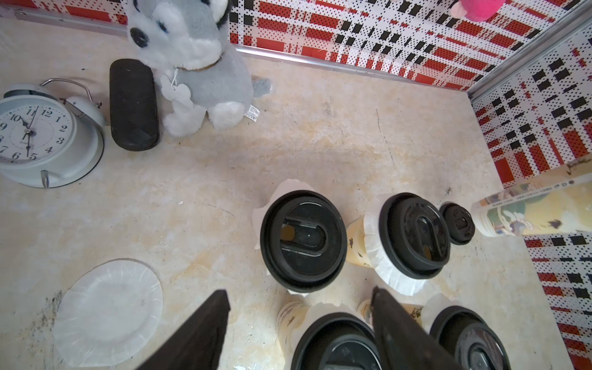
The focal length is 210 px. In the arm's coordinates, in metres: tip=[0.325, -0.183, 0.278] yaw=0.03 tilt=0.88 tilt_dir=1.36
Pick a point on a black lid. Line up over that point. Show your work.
Black lid: at (303, 253)
Going straight down, the gripper lands at: (253, 280)
Error right in the image ~ 0.027 m
Error up in the image ~ 0.026 m
Image right, in the arm's axes = (cos(yaw), sin(yaw)) = (cos(0.03), sin(0.03)) = (1.000, 0.030)
Image up, in the arm's axes = (-sin(yaw), cos(yaw)) = (-0.030, 1.000)
Move = error right * image right + error up * image up = 0.027 * (1.000, 0.030) + 0.026 * (-0.030, 1.000) = (0.026, 0.027) m
Goal = tip + move = (0.325, -0.183) + (0.026, 0.027) = (0.351, -0.156) m
Distance to move = sqrt(0.026**2 + 0.027**2) = 0.037 m
Lined up to begin with (within 0.02 m)? 0.037 >= 0.02, so no
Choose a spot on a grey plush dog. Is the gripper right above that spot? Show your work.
Grey plush dog: at (177, 34)
Going straight down, the gripper lands at: (253, 280)
Error right in the image ~ -0.116 m
Error up in the image ~ 0.246 m
Image right, in the arm's axes = (cos(yaw), sin(yaw)) = (cos(0.03), sin(0.03)) = (1.000, 0.030)
Image up, in the arm's axes = (-sin(yaw), cos(yaw)) = (-0.030, 1.000)
Move = error right * image right + error up * image up = -0.116 * (1.000, 0.030) + 0.246 * (-0.030, 1.000) = (-0.123, 0.243) m
Goal = tip + move = (0.325, -0.183) + (-0.123, 0.243) = (0.202, 0.060) m
Distance to move = sqrt((-0.123)**2 + 0.243**2) = 0.272 m
Lined up (within 0.02 m)? 0.272 >= 0.02, so no
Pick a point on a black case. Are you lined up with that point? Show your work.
Black case: at (132, 93)
Going straight down, the gripper lands at: (253, 280)
Error right in the image ~ -0.217 m
Error up in the image ~ 0.268 m
Image right, in the arm's axes = (cos(yaw), sin(yaw)) = (cos(0.03), sin(0.03)) = (1.000, 0.030)
Image up, in the arm's axes = (-sin(yaw), cos(yaw)) = (-0.030, 1.000)
Move = error right * image right + error up * image up = -0.217 * (1.000, 0.030) + 0.268 * (-0.030, 1.000) = (-0.225, 0.261) m
Goal = tip + move = (0.325, -0.183) + (-0.225, 0.261) = (0.100, 0.078) m
Distance to move = sqrt((-0.225)**2 + 0.261**2) = 0.345 m
Lined up (within 0.02 m)? 0.345 >= 0.02, so no
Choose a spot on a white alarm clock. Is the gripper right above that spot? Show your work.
White alarm clock: at (52, 145)
Going straight down, the gripper lands at: (253, 280)
Error right in the image ~ -0.281 m
Error up in the image ~ 0.162 m
Image right, in the arm's axes = (cos(yaw), sin(yaw)) = (cos(0.03), sin(0.03)) = (1.000, 0.030)
Image up, in the arm's axes = (-sin(yaw), cos(yaw)) = (-0.030, 1.000)
Move = error right * image right + error up * image up = -0.281 * (1.000, 0.030) + 0.162 * (-0.030, 1.000) = (-0.286, 0.154) m
Goal = tip + move = (0.325, -0.183) + (-0.286, 0.154) = (0.039, -0.029) m
Distance to move = sqrt((-0.286)**2 + 0.154**2) = 0.325 m
Lined up (within 0.02 m)? 0.325 >= 0.02, so no
